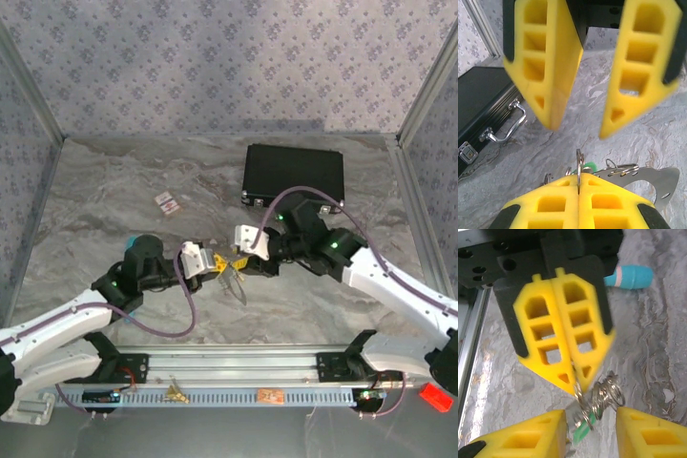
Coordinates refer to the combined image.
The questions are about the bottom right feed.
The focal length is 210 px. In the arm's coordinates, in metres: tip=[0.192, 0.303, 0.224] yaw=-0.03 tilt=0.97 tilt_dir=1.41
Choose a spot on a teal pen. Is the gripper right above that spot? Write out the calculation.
Teal pen: at (632, 278)
Going straight down, the gripper lands at: (562, 444)
Error right in the image ≈ 0.108 m
Error up in the image ≈ 0.268 m
Image right, in the arm's axes = (cos(yaw), sin(yaw)) = (cos(-0.03), sin(-0.03)) = (1.000, -0.030)
Image up, in the arm's axes = (-sin(yaw), cos(yaw)) = (0.030, 1.000)
Move = error right * image right + error up * image up = 0.108 * (1.000, -0.030) + 0.268 * (0.030, 1.000) = (0.116, 0.265) m
Goal = tip + move = (0.192, 0.303) + (0.116, 0.265) = (0.308, 0.568) m
Distance to move = sqrt(0.116^2 + 0.265^2) = 0.289 m
Lined up (within 0.02 m)? 0.289 >= 0.02, so no
